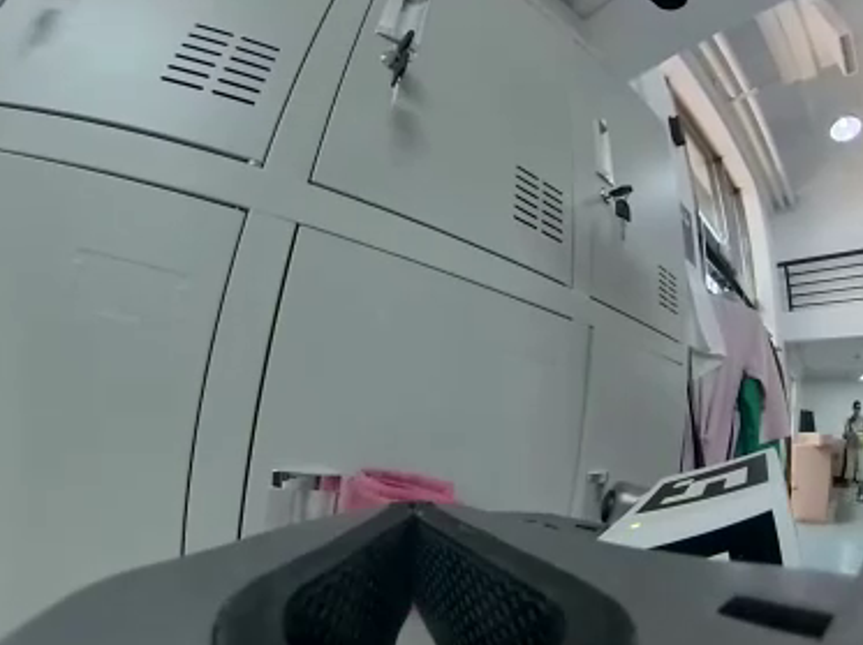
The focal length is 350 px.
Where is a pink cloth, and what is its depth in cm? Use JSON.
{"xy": [369, 488], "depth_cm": 19.4}
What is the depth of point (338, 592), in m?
0.071
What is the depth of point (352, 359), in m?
0.215
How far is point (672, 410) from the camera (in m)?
0.420
